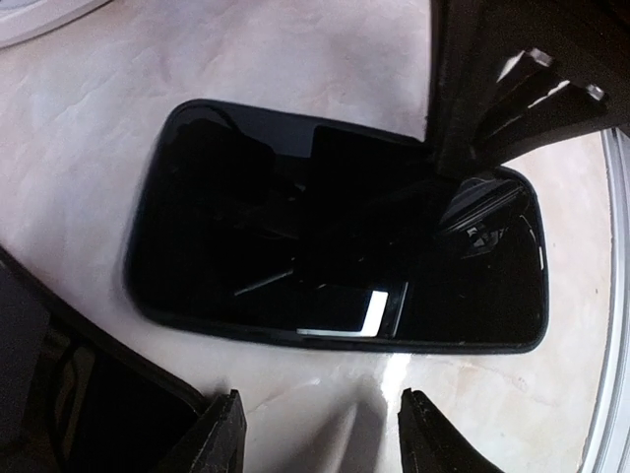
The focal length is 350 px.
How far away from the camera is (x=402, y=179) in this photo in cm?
12.3

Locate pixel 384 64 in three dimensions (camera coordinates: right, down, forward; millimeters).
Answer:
(32, -81, 148)

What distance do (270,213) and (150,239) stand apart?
4.0 centimetres

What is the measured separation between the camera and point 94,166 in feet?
0.367

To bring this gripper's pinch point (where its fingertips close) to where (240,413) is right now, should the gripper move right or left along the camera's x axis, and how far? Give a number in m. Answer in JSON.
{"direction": "left", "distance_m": 0.024}

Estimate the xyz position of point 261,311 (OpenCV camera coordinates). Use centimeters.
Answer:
(-1.7, 2.3, 10.4)

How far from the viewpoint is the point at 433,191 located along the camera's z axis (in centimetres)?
12.4

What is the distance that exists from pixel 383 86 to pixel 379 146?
0.127 feet

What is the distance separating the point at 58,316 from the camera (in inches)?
3.57

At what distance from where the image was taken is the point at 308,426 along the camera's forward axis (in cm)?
10.0

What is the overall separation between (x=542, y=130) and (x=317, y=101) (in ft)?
0.286

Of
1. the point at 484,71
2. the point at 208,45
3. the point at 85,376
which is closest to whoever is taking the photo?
the point at 484,71

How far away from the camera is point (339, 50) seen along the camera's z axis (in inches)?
5.76

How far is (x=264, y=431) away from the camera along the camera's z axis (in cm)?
9.7

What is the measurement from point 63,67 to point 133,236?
102mm

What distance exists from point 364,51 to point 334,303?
0.118m

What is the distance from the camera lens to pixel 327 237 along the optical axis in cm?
11.4

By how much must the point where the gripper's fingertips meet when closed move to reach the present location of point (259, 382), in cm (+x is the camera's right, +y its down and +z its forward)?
(-1.9, -0.5, 0.7)

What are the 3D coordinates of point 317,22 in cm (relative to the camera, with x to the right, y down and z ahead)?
(0.1, -10.7, 15.1)

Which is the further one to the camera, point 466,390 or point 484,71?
point 466,390

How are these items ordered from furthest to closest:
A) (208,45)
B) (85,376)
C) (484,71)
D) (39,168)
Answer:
(208,45) > (39,168) > (85,376) > (484,71)

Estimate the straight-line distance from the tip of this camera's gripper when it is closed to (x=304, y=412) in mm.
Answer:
10

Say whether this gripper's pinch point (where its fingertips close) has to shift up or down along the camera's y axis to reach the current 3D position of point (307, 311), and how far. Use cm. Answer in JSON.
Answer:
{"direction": "up", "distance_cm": 2.8}

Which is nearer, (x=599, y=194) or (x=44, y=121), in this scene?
(x=44, y=121)

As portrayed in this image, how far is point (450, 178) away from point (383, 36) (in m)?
0.086

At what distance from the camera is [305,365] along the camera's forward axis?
105mm

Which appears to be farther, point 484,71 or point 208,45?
point 208,45
